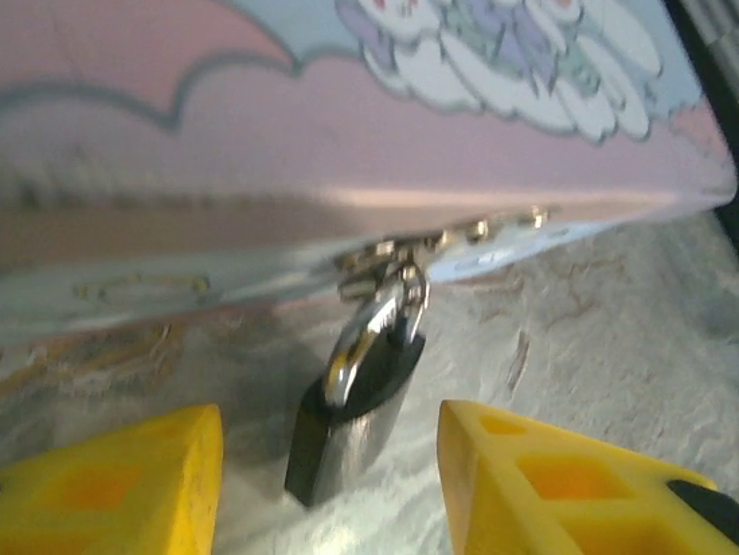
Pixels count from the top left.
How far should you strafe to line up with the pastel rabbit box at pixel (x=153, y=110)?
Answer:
0.5 inches left.
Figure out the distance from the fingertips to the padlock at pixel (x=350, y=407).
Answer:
Around 0.2 inches, I'd say.
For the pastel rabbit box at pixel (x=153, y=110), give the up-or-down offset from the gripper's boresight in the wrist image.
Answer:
About 2.5 inches up.
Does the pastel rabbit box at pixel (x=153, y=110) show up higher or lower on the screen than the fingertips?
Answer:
In the image, the pastel rabbit box at pixel (x=153, y=110) appears higher than the fingertips.
